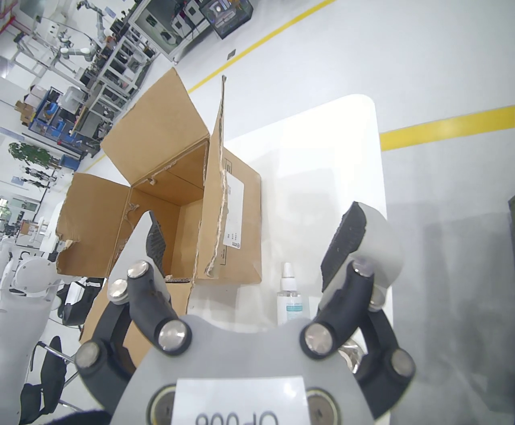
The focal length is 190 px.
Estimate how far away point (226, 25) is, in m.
2.197
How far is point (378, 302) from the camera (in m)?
0.075
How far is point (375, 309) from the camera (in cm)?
7.6
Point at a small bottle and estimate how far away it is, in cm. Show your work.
Location: (288, 298)
Edge pixels: (277, 294), (299, 293)
Size in pixels = sqrt((299 - 277)^2 + (294 - 293)^2) = 22 px
Physical size ≈ 3.4 cm
Depth = focal length * physical size / size in pixels = 190 * 3.4 / 22 = 29.4 cm
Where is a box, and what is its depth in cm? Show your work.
Location: (181, 173)
Edge pixels: (67, 192), (260, 191)
Size in pixels = sqrt((260 - 67)^2 + (192 - 191)^2) = 193 px
Physical size ≈ 42.4 cm
Depth = focal length * physical size / size in pixels = 190 * 42.4 / 193 = 41.7 cm
